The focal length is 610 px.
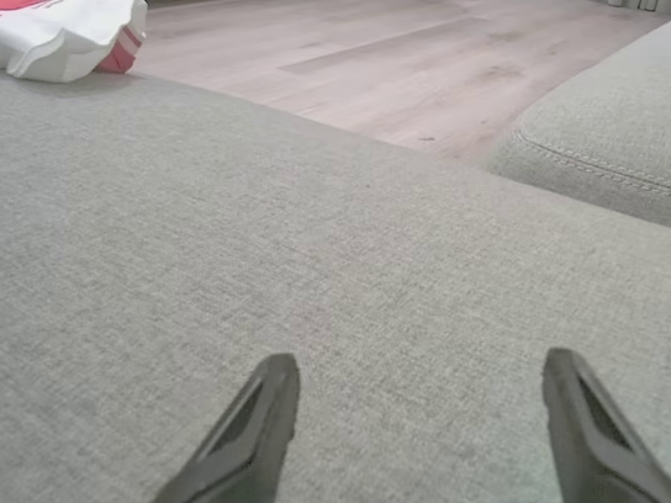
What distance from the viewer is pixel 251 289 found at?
0.165 meters

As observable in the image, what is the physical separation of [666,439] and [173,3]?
100.42 inches

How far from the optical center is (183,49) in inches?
74.00

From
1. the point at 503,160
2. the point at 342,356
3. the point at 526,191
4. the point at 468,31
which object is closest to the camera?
the point at 342,356

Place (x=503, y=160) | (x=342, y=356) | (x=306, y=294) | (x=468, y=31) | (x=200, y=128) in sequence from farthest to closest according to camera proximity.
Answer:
1. (x=468, y=31)
2. (x=503, y=160)
3. (x=200, y=128)
4. (x=306, y=294)
5. (x=342, y=356)

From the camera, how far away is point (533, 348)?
5.69 inches

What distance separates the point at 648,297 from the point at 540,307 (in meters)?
0.038

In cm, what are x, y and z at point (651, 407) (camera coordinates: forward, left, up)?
(12.7, -7.1, -3.5)

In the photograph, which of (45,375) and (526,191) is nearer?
(45,375)

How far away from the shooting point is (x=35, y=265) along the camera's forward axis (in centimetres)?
17.5

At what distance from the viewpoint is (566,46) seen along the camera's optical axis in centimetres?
223.9

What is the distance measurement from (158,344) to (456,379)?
2.73 inches

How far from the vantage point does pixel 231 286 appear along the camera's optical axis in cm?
16.6

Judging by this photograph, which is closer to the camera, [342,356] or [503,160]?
[342,356]

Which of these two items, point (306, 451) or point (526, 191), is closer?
point (306, 451)

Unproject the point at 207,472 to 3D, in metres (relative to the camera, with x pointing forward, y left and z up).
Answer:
(0.080, 0.017, -0.029)

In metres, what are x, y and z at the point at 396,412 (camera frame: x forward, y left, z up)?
(0.125, -0.013, -0.034)

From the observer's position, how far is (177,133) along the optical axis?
0.281 m

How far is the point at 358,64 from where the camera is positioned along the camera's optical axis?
1835 mm

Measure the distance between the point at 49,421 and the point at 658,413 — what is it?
0.128 metres

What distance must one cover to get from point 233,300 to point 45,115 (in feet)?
0.587

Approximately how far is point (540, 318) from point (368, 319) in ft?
0.153

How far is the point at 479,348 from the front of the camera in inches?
5.67
